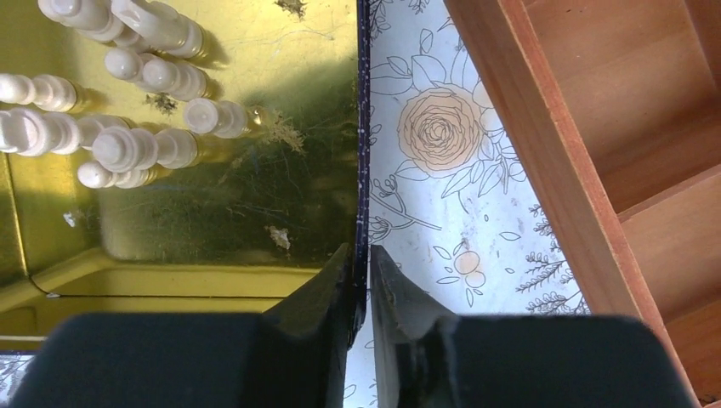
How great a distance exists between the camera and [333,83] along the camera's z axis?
159 millimetres

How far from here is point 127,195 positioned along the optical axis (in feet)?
0.549

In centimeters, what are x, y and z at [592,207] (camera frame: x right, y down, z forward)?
(7.8, 0.0, 12.5)

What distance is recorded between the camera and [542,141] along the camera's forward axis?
0.137 m

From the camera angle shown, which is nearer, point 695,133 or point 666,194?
point 666,194

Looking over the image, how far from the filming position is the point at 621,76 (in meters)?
0.160

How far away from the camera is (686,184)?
0.124 meters

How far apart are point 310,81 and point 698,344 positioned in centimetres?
20.6

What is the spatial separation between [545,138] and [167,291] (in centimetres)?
17.6

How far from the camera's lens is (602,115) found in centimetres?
16.3

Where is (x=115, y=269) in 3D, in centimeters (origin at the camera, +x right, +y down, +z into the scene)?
(-11.8, 2.9, 17.2)

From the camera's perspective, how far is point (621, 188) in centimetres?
14.2

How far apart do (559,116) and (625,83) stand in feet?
0.227

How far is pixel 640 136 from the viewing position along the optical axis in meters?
0.164

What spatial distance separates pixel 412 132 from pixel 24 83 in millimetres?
159

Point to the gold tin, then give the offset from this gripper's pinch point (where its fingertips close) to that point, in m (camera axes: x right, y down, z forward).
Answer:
(256, 195), offset (-0.048, -0.024, 0.017)

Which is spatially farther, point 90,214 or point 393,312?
point 90,214

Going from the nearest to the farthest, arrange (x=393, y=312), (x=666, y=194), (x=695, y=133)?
(x=393, y=312), (x=666, y=194), (x=695, y=133)
